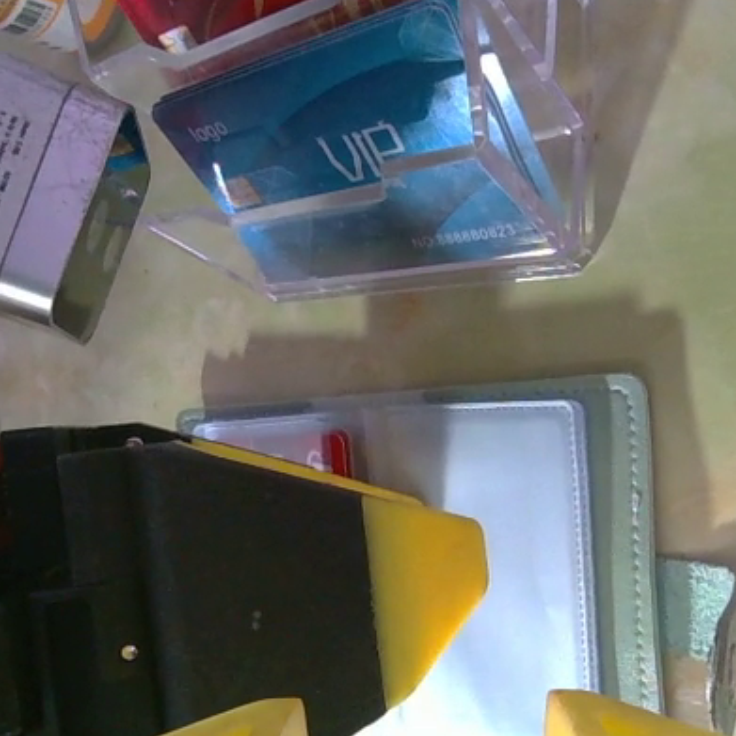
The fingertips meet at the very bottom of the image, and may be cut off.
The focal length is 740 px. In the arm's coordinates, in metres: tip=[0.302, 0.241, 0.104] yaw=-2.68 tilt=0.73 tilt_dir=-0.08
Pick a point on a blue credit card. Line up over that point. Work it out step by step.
Blue credit card: pixel (300, 140)
Spot straight below the gripper: (657, 578)
Error right in the image ≈ -0.069 m
Error up in the image ≈ 0.099 m
Image right, in the arm's axes = (cos(yaw), sin(yaw)) = (cos(-2.68), sin(-2.68)) = (-0.895, -0.445)
Image up, in the arm's axes = (-sin(yaw), cos(yaw)) = (0.445, -0.895)
Move = error right × image right + error up × image up = -0.069 × (-0.895, -0.445) + 0.099 × (0.445, -0.895) = (0.106, -0.058) m
New position = tip + move = (0.302, 0.241) + (0.106, -0.058) = (0.408, 0.183) m
Length of the move = √(0.106² + (-0.058)²) = 0.121 m
Lined up before moving (within 0.02 m)? 0.121 ≥ 0.02, so no
